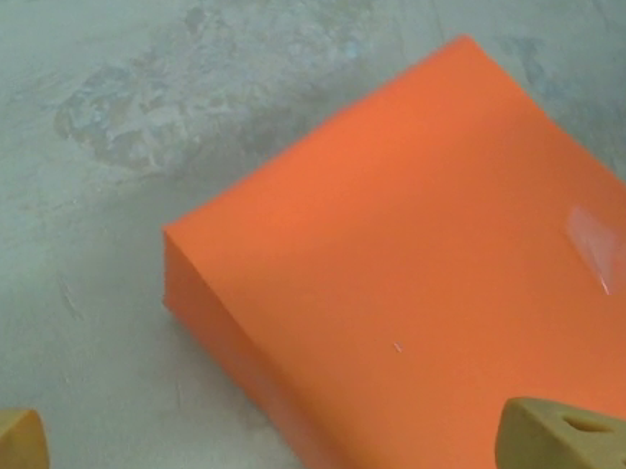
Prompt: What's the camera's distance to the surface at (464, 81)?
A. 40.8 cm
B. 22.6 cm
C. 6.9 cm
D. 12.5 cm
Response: B

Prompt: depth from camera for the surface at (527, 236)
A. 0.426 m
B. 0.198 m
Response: B

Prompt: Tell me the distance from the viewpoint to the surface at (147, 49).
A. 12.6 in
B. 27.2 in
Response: A

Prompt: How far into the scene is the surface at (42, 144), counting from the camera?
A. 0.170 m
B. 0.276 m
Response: B

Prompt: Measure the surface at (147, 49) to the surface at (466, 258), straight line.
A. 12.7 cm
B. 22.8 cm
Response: B

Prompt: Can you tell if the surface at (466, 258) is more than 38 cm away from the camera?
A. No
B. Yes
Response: A

